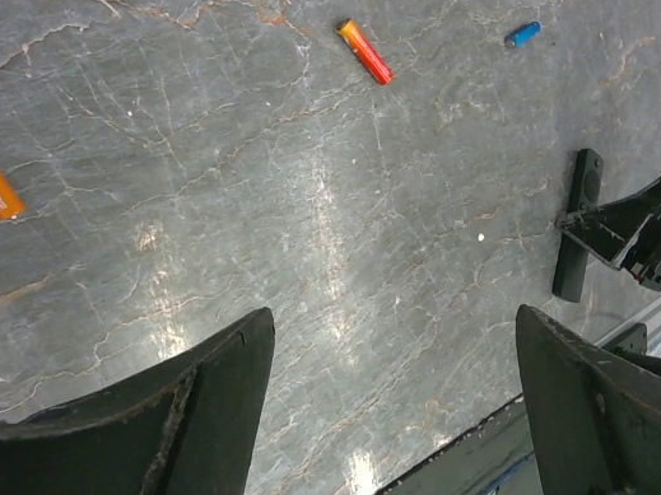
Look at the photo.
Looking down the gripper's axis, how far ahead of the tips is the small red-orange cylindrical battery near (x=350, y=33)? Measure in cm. 19.9 cm.
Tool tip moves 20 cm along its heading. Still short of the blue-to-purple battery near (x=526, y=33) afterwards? Yes.
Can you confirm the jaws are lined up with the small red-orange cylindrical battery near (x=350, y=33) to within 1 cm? No.
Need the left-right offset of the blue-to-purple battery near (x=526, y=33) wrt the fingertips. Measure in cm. 10.8 cm right.
